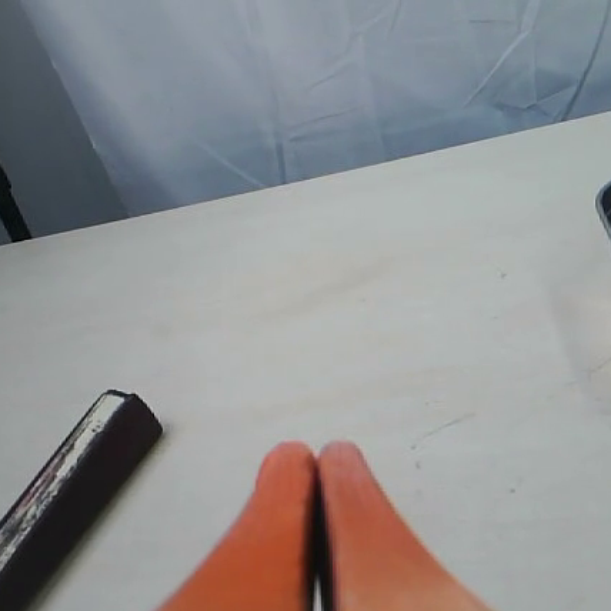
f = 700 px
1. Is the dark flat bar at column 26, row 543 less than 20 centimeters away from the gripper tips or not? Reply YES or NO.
NO
